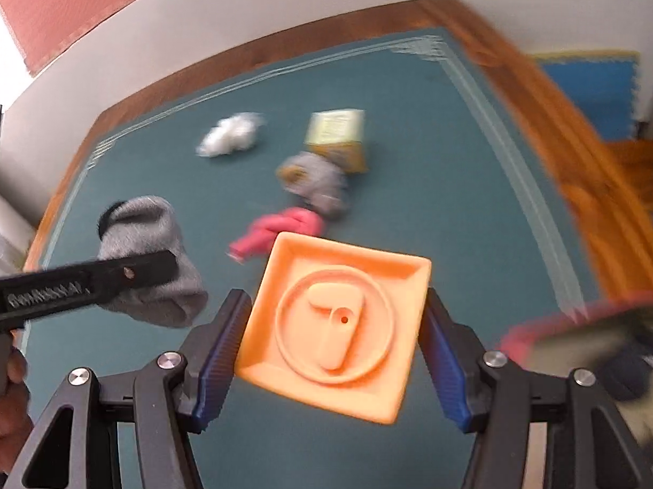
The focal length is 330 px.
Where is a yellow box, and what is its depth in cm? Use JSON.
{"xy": [336, 131], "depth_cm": 31.8}
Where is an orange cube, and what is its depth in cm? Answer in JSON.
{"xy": [333, 326], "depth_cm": 9.5}
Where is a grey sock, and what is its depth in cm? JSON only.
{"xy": [137, 225], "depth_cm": 18.3}
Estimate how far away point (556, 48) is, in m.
0.68
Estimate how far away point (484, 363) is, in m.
0.07
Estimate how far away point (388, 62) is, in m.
0.46
